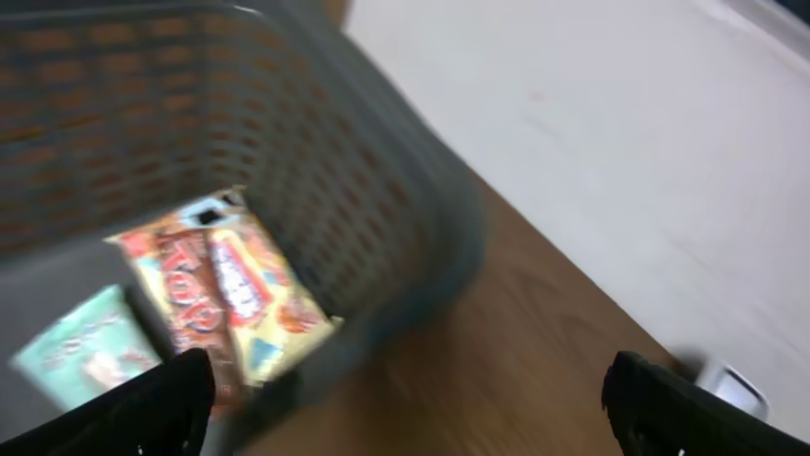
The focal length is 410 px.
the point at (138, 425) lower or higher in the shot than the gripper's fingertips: lower
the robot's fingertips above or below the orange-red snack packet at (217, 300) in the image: below
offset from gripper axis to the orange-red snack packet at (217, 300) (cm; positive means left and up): [18, -15]
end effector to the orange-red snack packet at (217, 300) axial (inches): 9
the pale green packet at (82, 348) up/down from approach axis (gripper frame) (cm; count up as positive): -16
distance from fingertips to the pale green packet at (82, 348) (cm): 36
